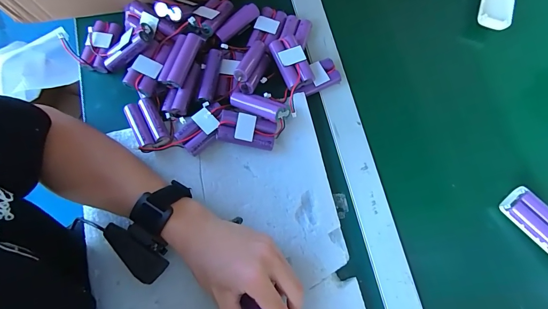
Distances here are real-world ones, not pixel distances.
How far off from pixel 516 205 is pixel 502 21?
25.1 centimetres

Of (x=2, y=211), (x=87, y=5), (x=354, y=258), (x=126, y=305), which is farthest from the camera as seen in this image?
(x=87, y=5)

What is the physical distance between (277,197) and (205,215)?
90 mm

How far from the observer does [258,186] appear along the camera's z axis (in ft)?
1.256

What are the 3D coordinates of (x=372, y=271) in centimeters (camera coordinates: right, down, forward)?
(11.1, 13.2, 36.7)

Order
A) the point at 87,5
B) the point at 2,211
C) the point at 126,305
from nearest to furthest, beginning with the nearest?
the point at 2,211 → the point at 126,305 → the point at 87,5

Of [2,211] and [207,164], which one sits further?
[207,164]

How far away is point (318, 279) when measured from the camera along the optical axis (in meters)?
0.356

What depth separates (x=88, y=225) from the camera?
365 millimetres

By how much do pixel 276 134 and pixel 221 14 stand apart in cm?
17.9

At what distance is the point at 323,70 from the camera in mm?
416

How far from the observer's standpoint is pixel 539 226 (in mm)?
377

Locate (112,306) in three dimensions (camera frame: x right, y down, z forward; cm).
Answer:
(-16.8, 15.7, 33.8)

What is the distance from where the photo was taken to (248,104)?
0.383 metres

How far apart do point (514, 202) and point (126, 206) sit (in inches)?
17.22

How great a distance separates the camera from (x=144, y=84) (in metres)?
0.386

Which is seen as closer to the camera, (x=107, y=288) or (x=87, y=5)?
(x=107, y=288)

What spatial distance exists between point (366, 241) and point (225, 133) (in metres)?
0.206

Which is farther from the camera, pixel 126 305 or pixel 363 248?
pixel 363 248

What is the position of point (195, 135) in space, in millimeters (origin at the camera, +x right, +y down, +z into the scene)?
(-90, -22, 376)

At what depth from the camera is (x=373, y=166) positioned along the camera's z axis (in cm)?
40.4

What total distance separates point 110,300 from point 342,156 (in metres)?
0.305

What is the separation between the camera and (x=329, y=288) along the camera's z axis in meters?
0.354
